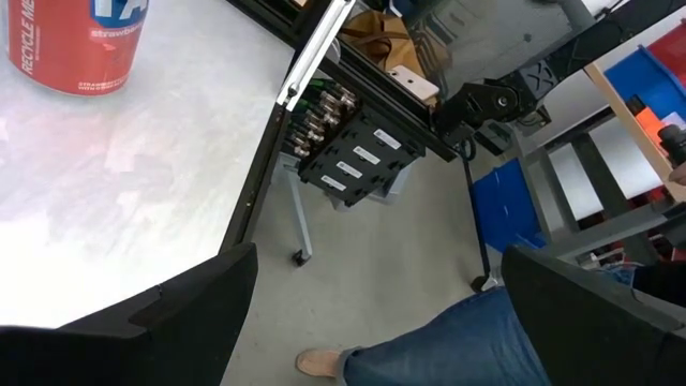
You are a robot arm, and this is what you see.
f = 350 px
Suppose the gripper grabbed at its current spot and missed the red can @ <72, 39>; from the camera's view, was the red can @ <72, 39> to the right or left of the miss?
Left.
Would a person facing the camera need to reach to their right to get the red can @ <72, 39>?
Yes.
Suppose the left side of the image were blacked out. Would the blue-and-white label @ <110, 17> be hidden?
Yes.
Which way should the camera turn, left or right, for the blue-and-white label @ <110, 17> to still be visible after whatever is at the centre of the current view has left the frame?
Left.
